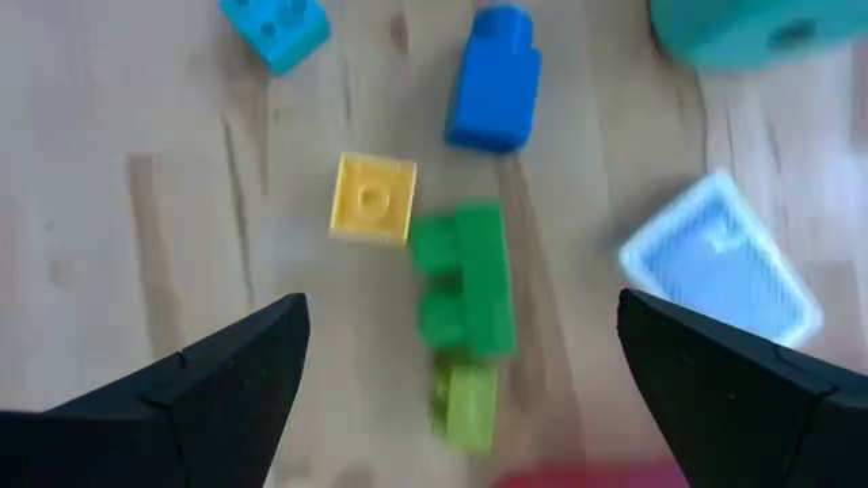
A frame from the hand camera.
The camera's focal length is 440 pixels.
Question: Is the green block at [461, 293] more than 0.2 metres distant from the gripper fingertips along a straight line? (yes/no)
Answer: no

Question: Which way should the gripper move sideways to line up with the blue block at [491, 79], left or right?
Answer: right

Question: What lateral direction should the gripper take to approach the yellow block at [372, 197]?
Answer: left

Question: To increase the distance from the blue block at [491, 79], which vertical direction in the image should the gripper take?
Answer: down

Question: If the gripper were moved 0.2 metres forward, would its fingertips pass beyond the blue block at [491, 79]? (yes/no)
Answer: yes

